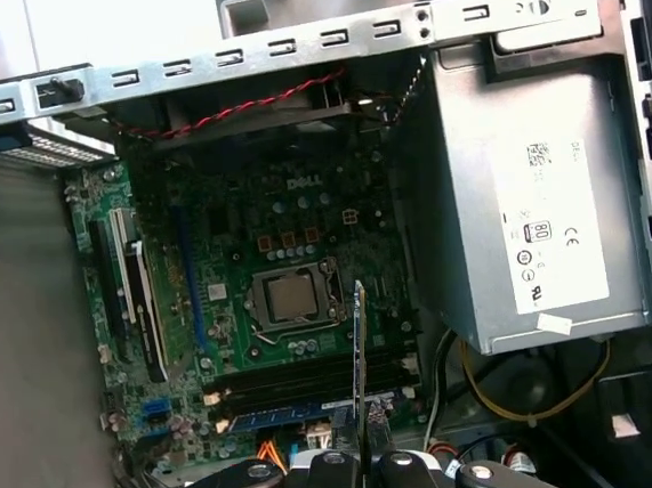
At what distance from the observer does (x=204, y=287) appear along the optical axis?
1.139ft

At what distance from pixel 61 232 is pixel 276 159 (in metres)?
0.176

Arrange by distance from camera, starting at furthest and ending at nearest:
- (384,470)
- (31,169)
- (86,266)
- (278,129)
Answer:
(86,266)
(31,169)
(278,129)
(384,470)

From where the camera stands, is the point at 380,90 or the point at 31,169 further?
the point at 31,169

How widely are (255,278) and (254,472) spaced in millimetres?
237

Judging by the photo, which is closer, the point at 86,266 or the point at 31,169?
the point at 31,169

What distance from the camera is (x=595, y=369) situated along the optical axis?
0.903 feet

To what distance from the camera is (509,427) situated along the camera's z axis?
0.349m

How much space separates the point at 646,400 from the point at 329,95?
7.91 inches

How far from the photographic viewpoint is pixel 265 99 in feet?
0.642

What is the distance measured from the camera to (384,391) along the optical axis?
0.333m

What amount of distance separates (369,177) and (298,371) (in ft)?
0.514

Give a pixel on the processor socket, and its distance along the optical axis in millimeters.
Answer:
[292, 298], 341 millimeters

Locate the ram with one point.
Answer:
(359, 335)

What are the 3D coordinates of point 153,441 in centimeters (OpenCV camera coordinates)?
(-13.2, 15.2, 34.4)

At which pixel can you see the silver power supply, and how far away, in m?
(526, 198), 0.202 m

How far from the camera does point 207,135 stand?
201mm

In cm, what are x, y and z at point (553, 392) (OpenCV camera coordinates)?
(18.0, 11.8, 35.2)

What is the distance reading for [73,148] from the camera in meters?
0.295

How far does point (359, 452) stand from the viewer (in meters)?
0.128
